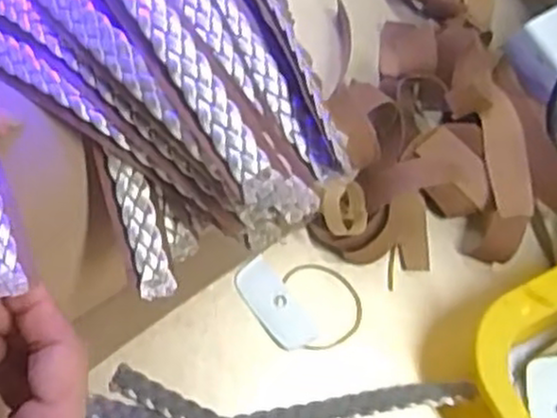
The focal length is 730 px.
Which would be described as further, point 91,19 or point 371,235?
point 371,235

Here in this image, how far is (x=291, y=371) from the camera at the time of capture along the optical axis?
38.3 centimetres

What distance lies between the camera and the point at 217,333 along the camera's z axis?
0.380 m

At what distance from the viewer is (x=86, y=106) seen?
0.267m

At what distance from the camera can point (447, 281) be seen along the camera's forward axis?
420mm

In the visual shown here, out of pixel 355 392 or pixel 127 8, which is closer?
pixel 127 8

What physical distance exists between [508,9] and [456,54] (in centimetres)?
8.0

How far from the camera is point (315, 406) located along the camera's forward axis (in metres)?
0.378

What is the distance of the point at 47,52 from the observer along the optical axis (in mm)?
271

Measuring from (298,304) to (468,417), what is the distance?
0.330ft

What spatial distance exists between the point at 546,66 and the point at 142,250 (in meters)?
0.264

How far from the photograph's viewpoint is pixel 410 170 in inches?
16.03

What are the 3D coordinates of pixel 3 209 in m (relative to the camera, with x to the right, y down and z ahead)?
(-0.097, 0.000, 0.246)

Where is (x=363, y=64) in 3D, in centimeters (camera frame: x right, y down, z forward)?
(4.8, -8.5, 45.8)

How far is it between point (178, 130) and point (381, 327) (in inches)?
7.64

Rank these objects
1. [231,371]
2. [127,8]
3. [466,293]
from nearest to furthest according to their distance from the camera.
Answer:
[127,8] < [231,371] < [466,293]

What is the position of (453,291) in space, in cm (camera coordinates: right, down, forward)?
(9.1, 4.5, 42.0)

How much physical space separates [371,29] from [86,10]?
9.28 inches

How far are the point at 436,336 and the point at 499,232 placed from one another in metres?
0.064

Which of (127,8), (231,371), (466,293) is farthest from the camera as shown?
(466,293)

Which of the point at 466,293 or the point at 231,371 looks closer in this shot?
the point at 231,371

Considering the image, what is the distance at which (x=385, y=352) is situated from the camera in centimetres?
39.8

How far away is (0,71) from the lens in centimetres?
27.8
